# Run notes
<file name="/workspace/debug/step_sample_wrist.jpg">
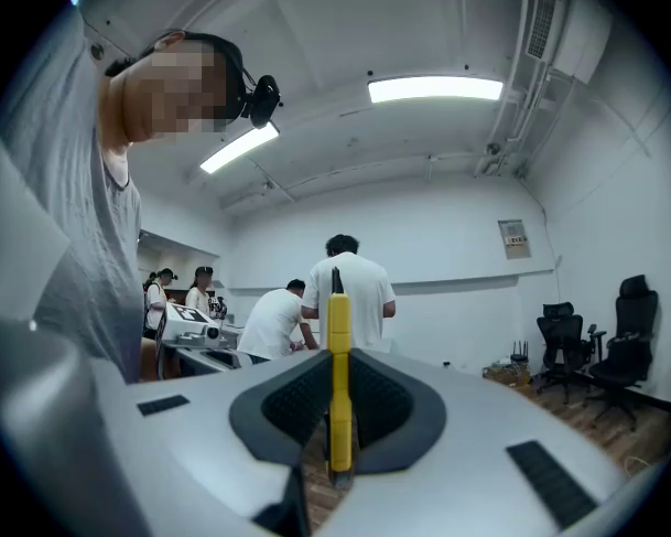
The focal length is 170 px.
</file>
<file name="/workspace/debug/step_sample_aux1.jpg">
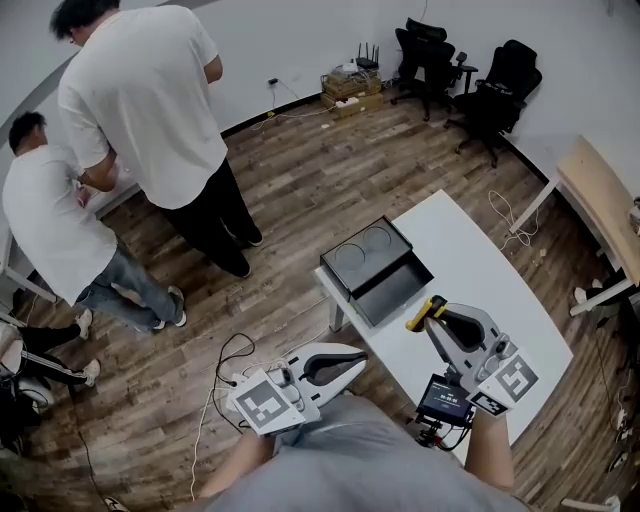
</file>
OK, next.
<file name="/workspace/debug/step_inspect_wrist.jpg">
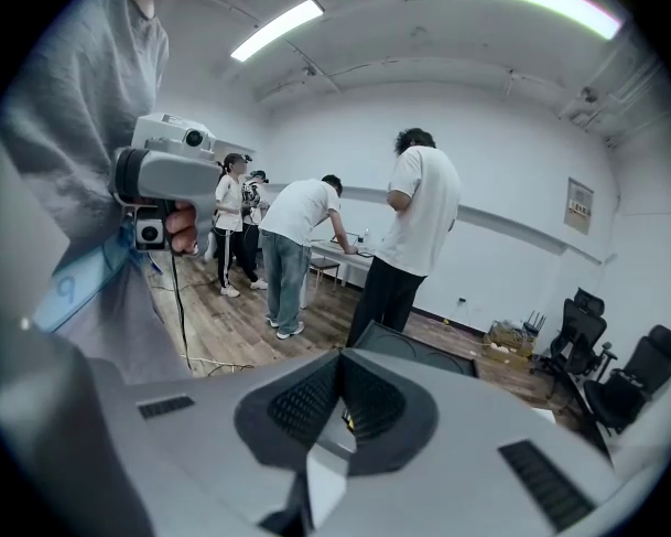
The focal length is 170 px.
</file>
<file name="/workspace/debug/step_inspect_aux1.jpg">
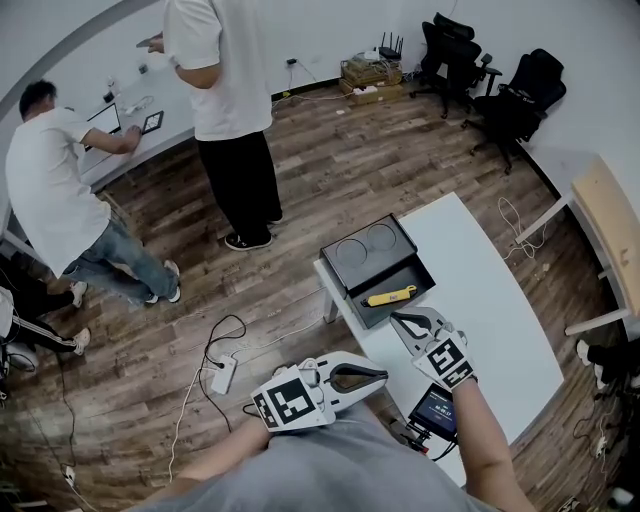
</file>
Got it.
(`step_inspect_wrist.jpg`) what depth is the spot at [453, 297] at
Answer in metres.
1.83 meters

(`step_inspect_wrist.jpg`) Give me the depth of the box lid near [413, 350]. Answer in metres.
0.30 meters

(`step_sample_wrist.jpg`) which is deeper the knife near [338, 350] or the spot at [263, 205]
the spot at [263, 205]

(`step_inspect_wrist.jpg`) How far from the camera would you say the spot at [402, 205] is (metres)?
0.71 meters

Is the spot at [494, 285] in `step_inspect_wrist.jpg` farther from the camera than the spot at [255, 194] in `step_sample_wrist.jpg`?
no

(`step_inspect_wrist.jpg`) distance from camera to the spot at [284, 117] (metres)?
2.42 meters

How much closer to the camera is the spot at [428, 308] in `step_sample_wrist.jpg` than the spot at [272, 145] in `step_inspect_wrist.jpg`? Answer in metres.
0.79 meters

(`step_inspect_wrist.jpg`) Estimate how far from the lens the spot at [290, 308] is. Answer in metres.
1.30 meters

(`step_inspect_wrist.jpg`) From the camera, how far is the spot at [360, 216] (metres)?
2.24 meters

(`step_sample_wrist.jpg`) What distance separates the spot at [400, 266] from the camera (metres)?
2.08 meters

